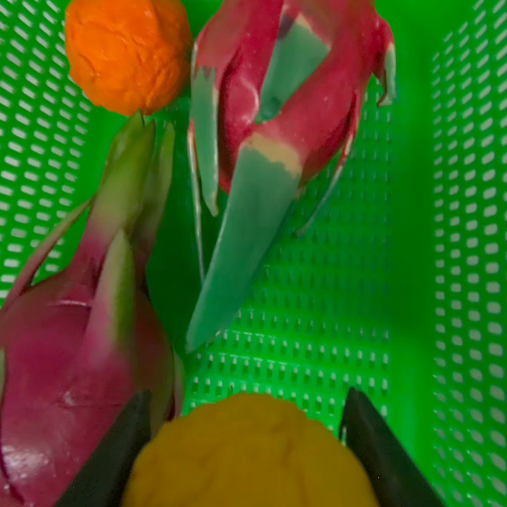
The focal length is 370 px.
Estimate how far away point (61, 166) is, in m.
0.218
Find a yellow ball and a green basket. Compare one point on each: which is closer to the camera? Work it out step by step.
Yellow ball: at (245, 467), depth ≈ 6.5 cm
Green basket: at (458, 297), depth ≈ 16.8 cm
Depths: 6.5 < 16.8
Closer: yellow ball
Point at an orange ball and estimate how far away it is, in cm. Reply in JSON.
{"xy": [127, 21], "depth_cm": 18.3}
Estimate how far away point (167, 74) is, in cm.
19.8
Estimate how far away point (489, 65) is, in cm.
16.4
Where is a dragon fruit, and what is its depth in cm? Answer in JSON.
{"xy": [297, 39], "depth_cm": 14.0}
